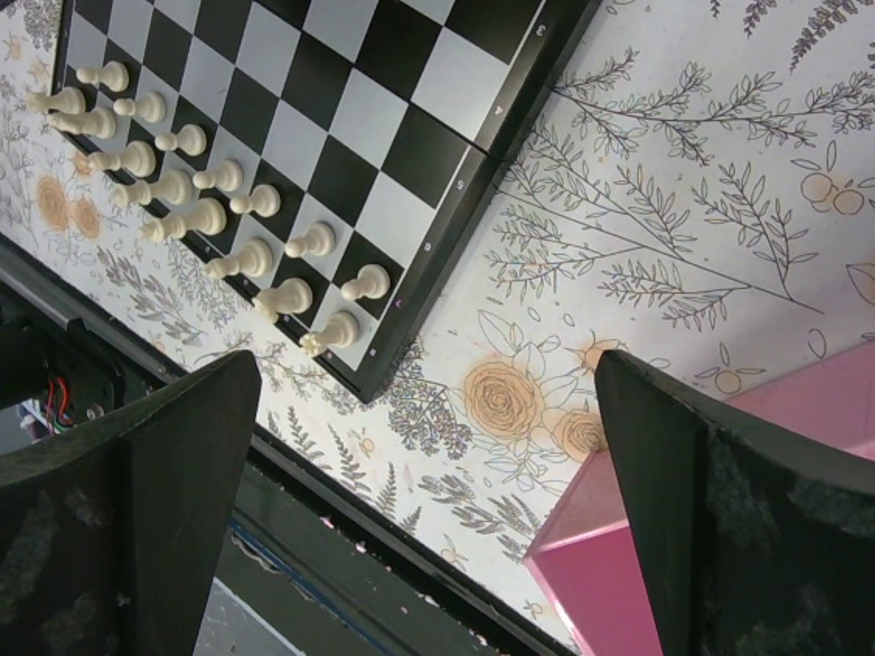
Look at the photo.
Q: Of two statements, 'the white pawn located at (x=263, y=201) is left of the centre' and 'the white pawn located at (x=263, y=201) is right of the centre', which is false, the first or the second? Return JSON.
A: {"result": "the second"}
Q: If a waterline drawn on the image rose steadily from its bottom edge, which of the corner pawn located at (x=339, y=333) or the white pawn located at (x=263, y=201) would it reach last? Return JSON.
A: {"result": "the white pawn"}
